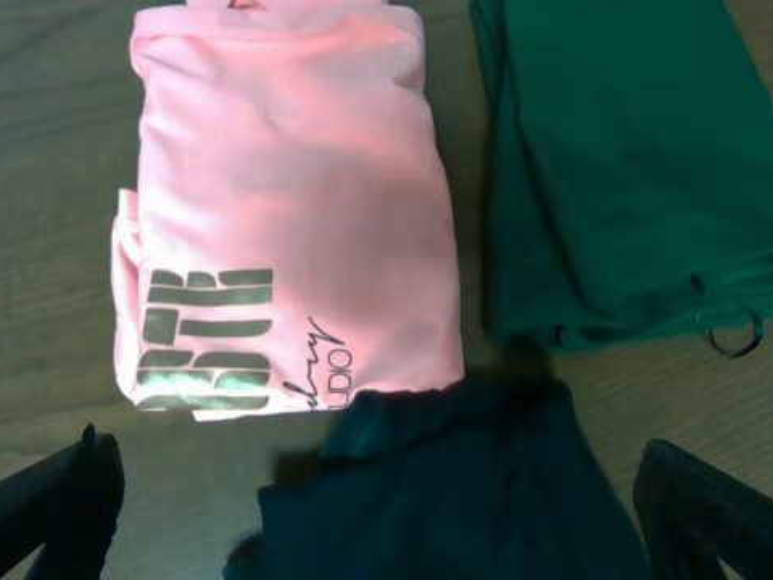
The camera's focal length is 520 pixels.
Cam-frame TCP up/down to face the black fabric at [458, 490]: Down.
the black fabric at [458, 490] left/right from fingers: Right 37 millimeters.
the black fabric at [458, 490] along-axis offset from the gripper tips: 109 millimeters.
